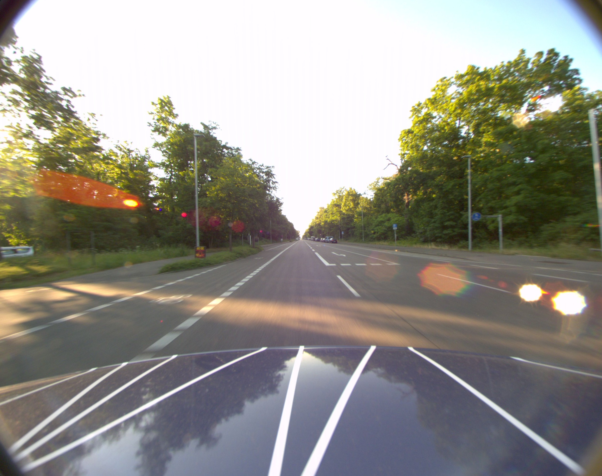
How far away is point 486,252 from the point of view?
1727 cm

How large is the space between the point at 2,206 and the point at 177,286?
1646 cm

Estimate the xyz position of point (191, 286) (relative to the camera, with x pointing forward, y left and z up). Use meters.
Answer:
(8.15, 4.27, -1.79)

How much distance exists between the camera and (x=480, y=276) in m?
8.53

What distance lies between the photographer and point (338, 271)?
10.1m

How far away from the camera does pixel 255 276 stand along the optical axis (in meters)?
9.65

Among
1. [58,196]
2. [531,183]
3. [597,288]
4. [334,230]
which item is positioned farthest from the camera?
[334,230]

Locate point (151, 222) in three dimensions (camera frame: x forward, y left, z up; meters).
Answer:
(30.70, 21.83, 2.55)

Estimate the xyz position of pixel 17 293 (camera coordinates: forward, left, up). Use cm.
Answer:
(831, 1118, -207)

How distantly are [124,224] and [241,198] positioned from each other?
605 inches

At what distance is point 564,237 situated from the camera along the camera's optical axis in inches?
555

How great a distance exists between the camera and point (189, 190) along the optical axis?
25.7 meters

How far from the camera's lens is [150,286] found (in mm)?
8538

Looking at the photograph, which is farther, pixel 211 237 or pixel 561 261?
pixel 211 237

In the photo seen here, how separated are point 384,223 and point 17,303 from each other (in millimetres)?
44815

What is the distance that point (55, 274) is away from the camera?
10.8 m

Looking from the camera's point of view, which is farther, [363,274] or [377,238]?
[377,238]

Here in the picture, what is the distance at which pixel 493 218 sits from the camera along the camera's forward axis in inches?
753

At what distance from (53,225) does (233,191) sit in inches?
828

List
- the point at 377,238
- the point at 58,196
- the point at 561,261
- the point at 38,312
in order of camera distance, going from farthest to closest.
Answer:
1. the point at 377,238
2. the point at 58,196
3. the point at 561,261
4. the point at 38,312

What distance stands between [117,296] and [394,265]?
1251 cm

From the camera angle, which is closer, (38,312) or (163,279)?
(38,312)

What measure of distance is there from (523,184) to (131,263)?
30231 mm
